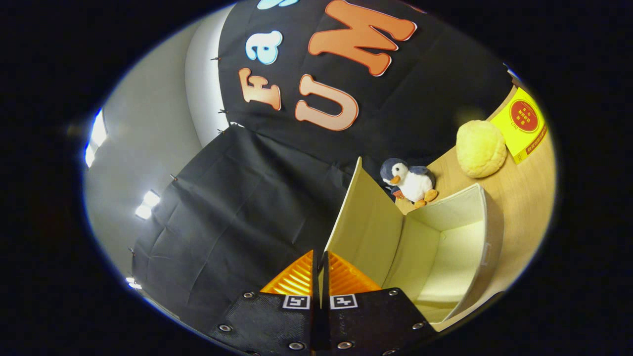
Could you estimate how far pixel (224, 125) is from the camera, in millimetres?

~1365mm

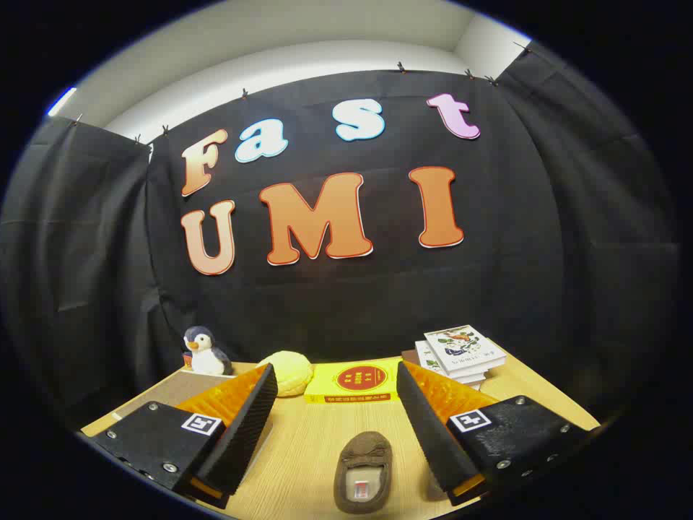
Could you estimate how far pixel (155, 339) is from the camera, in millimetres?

~767mm

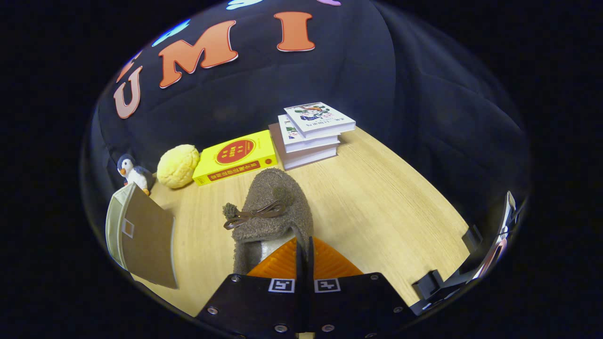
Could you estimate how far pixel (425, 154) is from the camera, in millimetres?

~669mm

